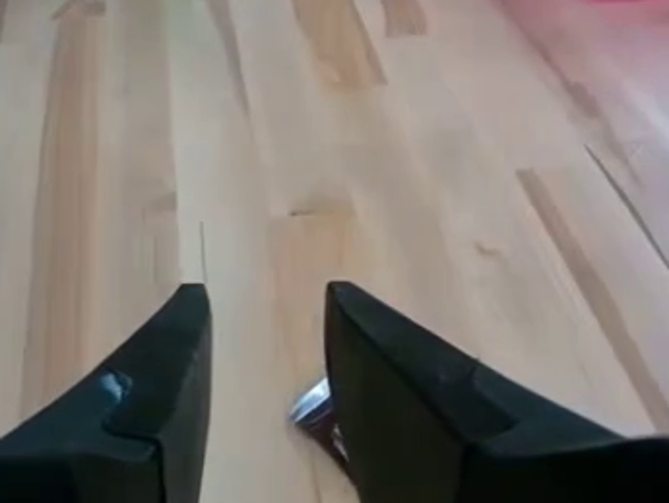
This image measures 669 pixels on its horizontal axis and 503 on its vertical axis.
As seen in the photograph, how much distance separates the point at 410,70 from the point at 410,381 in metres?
0.349

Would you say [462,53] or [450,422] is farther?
[462,53]

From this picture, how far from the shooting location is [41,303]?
278 millimetres

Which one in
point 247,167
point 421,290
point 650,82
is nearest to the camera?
point 421,290

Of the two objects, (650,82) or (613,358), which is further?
(650,82)

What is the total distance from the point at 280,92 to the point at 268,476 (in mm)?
226

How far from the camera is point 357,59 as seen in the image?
0.403 m

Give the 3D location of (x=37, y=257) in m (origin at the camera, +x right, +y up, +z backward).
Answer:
(-0.146, -0.003, -0.293)

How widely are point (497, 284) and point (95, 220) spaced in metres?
0.196

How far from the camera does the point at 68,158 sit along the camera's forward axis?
335 millimetres

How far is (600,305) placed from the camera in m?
0.302

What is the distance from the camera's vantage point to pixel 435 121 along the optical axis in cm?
37.1

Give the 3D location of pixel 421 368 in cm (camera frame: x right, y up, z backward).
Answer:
(1.0, -1.3, -7.8)

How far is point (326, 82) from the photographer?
0.388 metres

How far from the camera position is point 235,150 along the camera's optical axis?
34.7cm

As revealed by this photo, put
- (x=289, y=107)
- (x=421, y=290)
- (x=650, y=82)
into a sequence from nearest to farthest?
(x=421, y=290), (x=289, y=107), (x=650, y=82)

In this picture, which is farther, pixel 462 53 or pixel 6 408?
pixel 462 53

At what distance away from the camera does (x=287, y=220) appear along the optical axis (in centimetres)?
31.9

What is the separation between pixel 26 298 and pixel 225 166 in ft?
0.409

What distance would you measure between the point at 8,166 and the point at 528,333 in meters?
0.278

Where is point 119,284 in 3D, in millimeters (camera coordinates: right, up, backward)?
(-101, -16, -288)

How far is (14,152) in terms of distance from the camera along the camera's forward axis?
33.6cm

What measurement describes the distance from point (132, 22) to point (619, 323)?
0.345 metres
